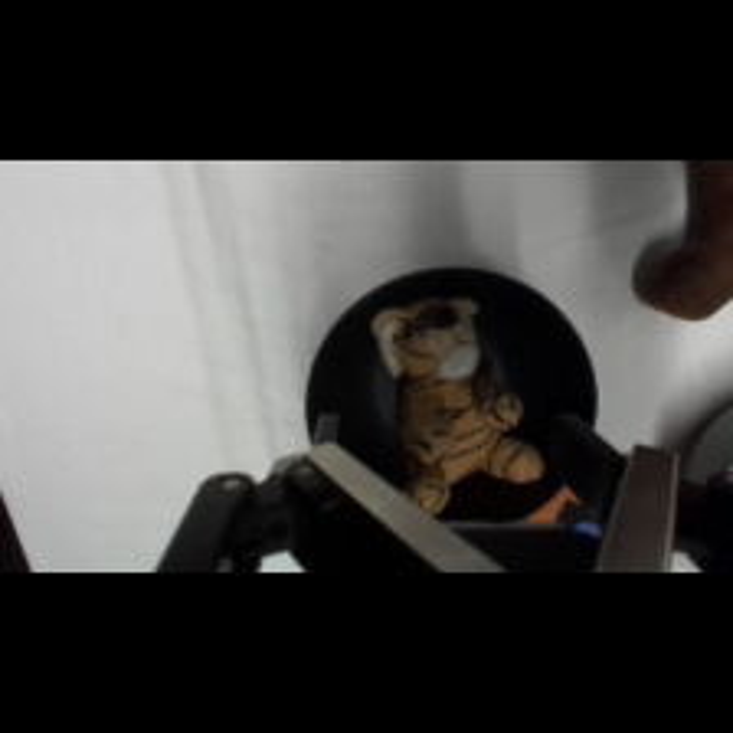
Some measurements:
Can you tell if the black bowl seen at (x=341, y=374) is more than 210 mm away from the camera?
Yes.
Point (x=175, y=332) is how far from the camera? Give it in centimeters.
Approx. 30.5 cm.
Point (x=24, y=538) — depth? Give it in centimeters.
Approx. 36.5 cm.
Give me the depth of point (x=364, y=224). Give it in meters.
Approx. 0.275 m.
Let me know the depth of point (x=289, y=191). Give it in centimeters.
Approx. 27.4 cm.
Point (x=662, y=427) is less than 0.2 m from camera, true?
No.
